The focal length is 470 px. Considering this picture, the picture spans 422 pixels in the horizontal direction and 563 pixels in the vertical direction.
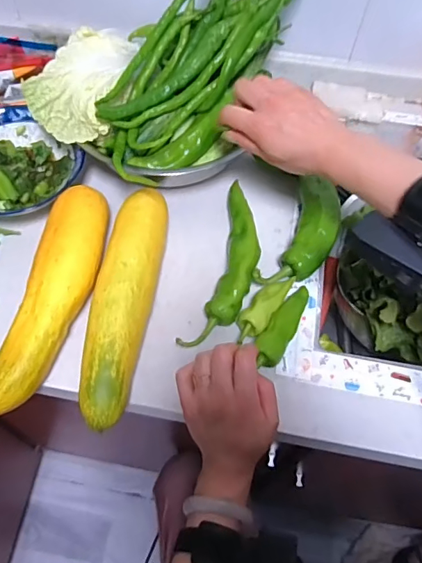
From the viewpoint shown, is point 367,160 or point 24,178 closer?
point 367,160

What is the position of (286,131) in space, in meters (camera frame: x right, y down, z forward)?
(0.071, -0.143, 0.456)

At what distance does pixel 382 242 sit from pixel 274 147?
6.07 inches

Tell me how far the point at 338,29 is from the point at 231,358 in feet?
1.616

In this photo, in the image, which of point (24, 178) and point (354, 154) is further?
point (24, 178)

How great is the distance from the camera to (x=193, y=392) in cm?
44.7

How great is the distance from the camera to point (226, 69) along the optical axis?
0.529 m

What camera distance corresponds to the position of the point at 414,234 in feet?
1.242

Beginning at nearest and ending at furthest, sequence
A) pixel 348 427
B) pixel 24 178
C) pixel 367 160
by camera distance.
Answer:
pixel 367 160, pixel 348 427, pixel 24 178

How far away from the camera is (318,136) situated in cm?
44.4

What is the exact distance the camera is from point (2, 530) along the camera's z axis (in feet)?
3.148

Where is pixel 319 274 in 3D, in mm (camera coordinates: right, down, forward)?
(125, -7, 554)

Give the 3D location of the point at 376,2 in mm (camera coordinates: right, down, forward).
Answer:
(210, -356, 617)

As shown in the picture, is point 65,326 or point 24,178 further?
point 24,178

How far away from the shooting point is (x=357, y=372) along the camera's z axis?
49.7 centimetres

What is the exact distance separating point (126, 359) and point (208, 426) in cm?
10.0

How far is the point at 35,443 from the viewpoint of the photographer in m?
1.082

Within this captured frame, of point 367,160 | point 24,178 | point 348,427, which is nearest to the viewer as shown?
point 367,160

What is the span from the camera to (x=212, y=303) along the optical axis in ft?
1.643

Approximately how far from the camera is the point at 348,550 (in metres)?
1.064

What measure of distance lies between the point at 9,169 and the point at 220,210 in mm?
274

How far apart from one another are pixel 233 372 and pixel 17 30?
618mm

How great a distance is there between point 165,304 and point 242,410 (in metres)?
0.157
